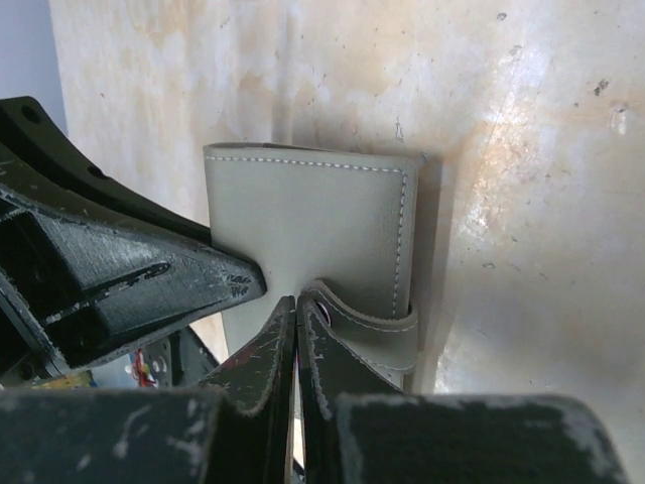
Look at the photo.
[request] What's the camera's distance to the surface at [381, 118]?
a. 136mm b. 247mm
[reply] a
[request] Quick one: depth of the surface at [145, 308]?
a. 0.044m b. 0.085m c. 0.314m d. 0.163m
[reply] d
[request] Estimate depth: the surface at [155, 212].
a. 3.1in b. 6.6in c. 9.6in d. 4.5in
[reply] b
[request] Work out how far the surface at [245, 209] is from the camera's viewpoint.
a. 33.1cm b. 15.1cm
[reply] b
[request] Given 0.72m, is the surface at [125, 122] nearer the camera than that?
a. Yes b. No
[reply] a
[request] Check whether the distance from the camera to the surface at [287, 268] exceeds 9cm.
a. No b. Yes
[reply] b
